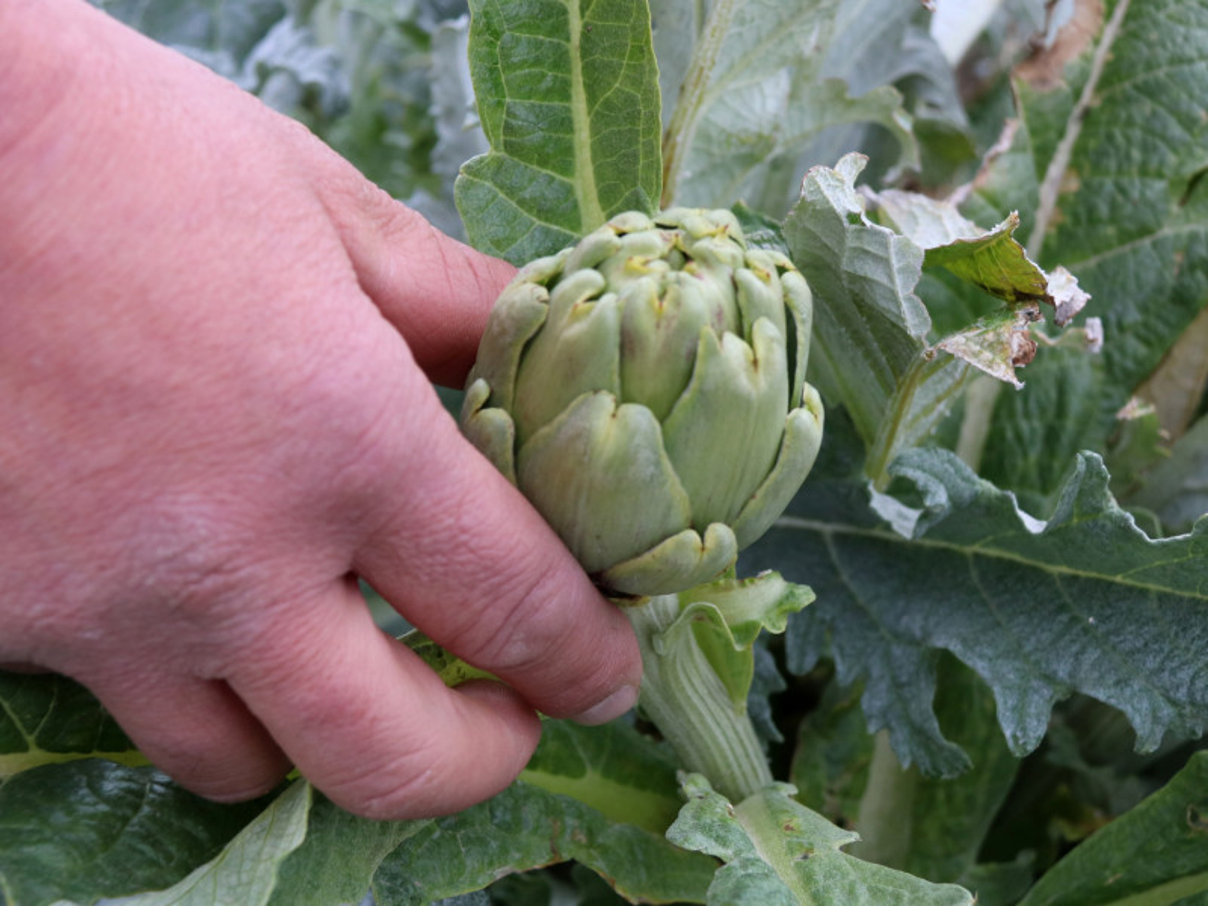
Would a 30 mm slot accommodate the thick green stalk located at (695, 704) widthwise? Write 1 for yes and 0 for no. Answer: 1
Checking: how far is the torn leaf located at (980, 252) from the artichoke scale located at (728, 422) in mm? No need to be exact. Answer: 77 mm.
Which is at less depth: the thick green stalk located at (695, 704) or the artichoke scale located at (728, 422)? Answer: The artichoke scale.
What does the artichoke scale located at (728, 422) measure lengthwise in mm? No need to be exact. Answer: 34 mm.
